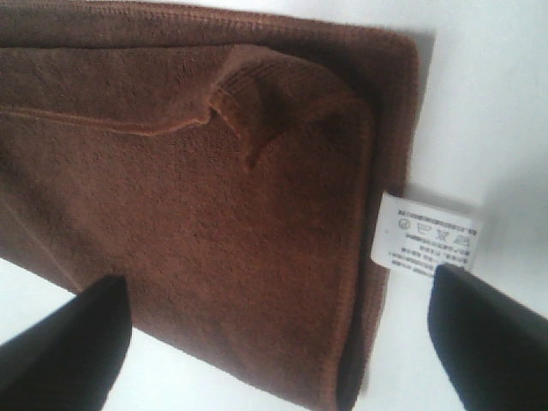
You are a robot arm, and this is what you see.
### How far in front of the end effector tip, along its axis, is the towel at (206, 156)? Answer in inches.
Around 3.1 in

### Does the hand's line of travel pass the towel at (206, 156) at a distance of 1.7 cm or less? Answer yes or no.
No

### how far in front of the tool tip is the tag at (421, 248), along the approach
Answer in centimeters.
Around 3.0 cm

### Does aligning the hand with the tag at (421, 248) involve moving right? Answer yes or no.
Yes

